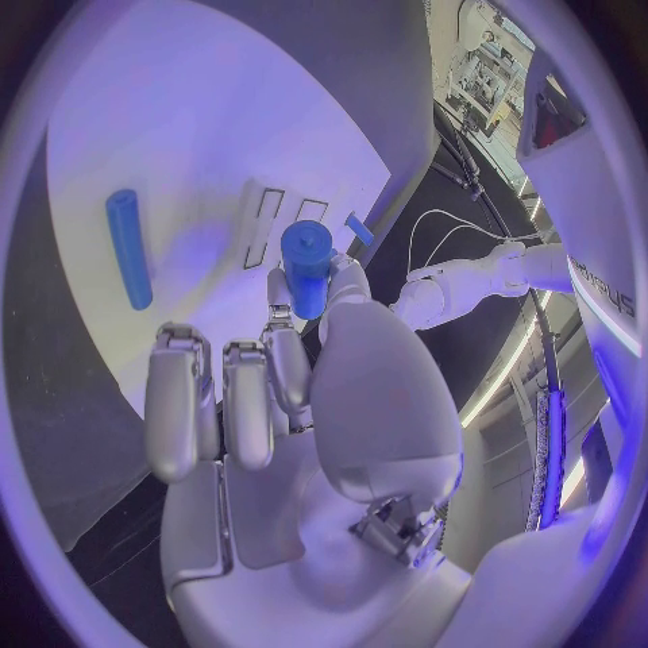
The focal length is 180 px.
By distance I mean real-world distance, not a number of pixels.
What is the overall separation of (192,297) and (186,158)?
0.084 metres

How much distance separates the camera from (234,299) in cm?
17.1

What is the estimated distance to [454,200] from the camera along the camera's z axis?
0.506 meters

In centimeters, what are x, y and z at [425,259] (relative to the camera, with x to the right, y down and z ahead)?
(41.8, -19.6, 61.6)

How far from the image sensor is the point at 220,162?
0.249ft

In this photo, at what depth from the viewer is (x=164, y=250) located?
0.079 meters

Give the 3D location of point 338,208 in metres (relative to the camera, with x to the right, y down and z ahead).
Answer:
(0.026, -0.116, 0.212)

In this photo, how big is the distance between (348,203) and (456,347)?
2.972 ft

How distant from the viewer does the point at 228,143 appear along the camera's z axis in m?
0.072

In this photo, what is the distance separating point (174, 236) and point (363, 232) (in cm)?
21.9

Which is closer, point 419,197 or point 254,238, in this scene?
point 254,238

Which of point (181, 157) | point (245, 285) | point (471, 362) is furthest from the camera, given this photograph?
point (471, 362)

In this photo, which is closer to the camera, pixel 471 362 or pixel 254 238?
pixel 254 238

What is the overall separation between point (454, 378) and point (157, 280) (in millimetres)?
1163

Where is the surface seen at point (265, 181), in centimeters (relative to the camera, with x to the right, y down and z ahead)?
(-3.7, -7.9, 10.9)

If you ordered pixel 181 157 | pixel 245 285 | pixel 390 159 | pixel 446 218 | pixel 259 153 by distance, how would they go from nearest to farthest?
pixel 181 157 < pixel 259 153 < pixel 245 285 < pixel 390 159 < pixel 446 218

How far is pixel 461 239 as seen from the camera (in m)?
0.533

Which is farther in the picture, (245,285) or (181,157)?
(245,285)

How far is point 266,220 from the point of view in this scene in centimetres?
13.0

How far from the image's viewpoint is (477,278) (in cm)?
34.4

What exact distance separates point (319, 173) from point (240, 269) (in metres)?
0.100

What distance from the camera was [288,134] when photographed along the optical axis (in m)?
0.095

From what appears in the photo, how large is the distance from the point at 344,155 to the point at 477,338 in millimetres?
1008
